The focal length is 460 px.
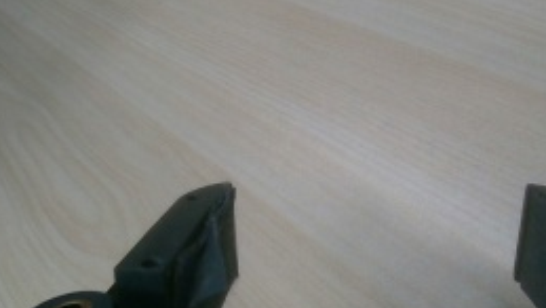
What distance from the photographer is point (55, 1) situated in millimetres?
325

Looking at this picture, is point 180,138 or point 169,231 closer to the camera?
point 169,231

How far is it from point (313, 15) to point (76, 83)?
13.6cm

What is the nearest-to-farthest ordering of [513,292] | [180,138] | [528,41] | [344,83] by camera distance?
1. [513,292]
2. [528,41]
3. [344,83]
4. [180,138]

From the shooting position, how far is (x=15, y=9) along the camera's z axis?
0.344 m

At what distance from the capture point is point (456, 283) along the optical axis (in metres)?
0.124

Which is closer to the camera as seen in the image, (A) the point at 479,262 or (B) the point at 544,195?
(B) the point at 544,195

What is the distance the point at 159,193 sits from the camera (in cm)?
19.4

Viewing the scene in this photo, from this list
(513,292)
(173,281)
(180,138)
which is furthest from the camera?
(180,138)

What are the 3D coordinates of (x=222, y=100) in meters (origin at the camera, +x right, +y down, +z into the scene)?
(-0.021, -0.023, 0.206)

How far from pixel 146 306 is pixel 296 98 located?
0.131 m

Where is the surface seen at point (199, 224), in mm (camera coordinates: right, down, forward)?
(-13, 12, 82)

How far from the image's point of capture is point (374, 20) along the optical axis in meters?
0.191

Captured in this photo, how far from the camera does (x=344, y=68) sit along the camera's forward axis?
0.605ft

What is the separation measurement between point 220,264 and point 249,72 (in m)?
0.131

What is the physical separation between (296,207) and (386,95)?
2.11 inches

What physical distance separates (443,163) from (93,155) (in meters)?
0.160

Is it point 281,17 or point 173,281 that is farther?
point 281,17

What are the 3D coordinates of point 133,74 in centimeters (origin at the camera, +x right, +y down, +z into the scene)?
(-6.9, -3.9, 24.5)

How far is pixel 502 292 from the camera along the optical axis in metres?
0.117

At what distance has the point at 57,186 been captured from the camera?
0.739 feet

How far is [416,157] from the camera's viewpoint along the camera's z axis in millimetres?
150

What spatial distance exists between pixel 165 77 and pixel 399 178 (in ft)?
0.434
